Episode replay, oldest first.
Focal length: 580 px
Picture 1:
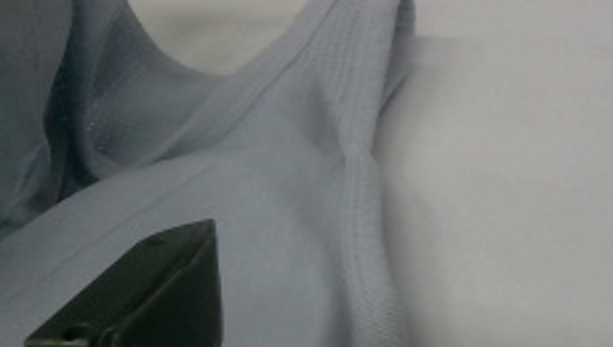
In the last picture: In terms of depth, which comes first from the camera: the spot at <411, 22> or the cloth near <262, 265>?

the cloth near <262, 265>

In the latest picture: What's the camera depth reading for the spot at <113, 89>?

0.289 metres

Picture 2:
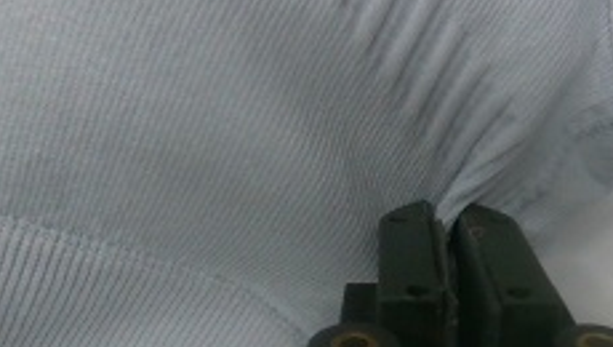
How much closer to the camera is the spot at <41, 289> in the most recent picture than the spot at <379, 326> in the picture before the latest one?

0.086 metres

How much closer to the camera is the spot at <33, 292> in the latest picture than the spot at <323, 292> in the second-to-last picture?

0.095 metres

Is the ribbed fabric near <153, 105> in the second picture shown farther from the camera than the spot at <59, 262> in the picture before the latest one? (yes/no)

no

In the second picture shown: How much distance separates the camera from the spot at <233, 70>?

0.099 metres

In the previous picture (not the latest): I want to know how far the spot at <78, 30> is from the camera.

0.239 metres

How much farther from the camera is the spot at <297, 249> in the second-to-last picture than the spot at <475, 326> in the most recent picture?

0.126 metres

